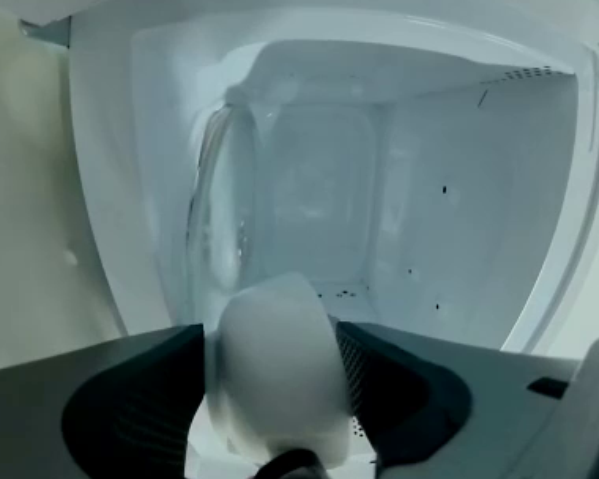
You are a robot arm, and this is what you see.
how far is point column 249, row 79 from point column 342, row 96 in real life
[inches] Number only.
5.6

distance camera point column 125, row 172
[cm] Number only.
6.7

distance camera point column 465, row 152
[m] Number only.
0.153

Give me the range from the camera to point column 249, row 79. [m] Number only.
0.154

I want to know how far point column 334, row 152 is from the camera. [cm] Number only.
30.5

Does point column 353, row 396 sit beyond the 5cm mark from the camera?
yep

